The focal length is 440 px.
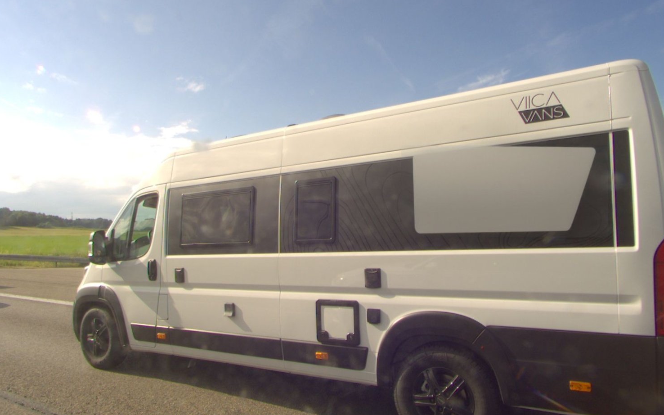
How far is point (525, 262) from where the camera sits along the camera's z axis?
9.38ft

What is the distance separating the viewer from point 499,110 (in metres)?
3.09

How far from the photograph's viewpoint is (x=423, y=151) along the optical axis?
130 inches

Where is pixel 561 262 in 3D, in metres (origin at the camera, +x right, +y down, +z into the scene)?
(1.40, 0.32, 2.77)

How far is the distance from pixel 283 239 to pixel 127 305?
7.24ft

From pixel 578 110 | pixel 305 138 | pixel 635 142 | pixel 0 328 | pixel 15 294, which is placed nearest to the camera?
pixel 635 142

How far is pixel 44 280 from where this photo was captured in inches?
605

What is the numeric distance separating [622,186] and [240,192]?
2877 millimetres

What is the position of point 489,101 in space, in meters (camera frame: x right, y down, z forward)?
(1.07, -0.70, 3.15)

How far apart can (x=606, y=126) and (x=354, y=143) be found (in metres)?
1.67

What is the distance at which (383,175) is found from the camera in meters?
3.39

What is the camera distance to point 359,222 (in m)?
3.47

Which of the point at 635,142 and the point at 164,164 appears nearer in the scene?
the point at 635,142

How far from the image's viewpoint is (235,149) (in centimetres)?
419

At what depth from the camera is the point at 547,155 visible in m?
2.90

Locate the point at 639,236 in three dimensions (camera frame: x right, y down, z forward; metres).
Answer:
(1.70, 0.16, 2.54)

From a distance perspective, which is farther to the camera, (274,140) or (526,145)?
(274,140)

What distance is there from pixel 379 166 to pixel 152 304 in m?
2.78

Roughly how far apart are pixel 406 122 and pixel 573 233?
1348 mm

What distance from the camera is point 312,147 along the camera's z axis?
3758 mm

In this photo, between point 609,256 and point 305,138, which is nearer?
point 609,256

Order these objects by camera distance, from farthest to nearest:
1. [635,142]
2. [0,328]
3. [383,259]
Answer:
[0,328]
[383,259]
[635,142]

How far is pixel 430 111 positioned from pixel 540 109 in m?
0.73
